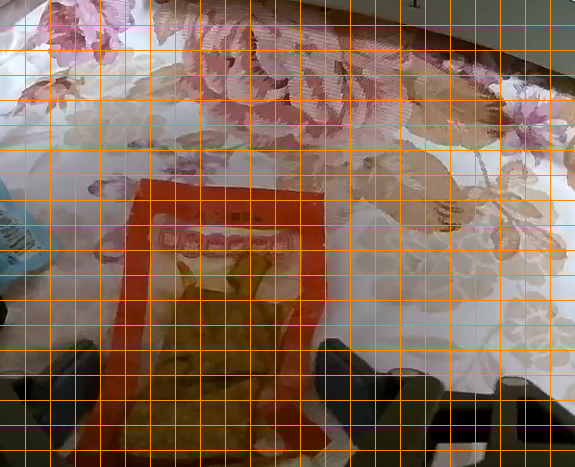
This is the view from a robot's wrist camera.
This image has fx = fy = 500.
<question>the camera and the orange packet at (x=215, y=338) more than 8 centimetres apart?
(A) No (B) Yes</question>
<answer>(B)</answer>
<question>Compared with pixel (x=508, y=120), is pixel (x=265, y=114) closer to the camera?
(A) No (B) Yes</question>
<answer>(A)</answer>
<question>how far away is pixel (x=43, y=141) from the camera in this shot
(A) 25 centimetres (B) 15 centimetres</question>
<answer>(A)</answer>
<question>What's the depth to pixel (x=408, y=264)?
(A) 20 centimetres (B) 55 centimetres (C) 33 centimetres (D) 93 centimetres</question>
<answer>(A)</answer>
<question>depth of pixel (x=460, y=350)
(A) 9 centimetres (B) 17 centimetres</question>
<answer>(B)</answer>
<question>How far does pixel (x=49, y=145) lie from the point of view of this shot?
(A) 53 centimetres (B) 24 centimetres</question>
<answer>(B)</answer>
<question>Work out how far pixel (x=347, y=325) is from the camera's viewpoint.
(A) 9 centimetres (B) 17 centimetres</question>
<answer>(B)</answer>
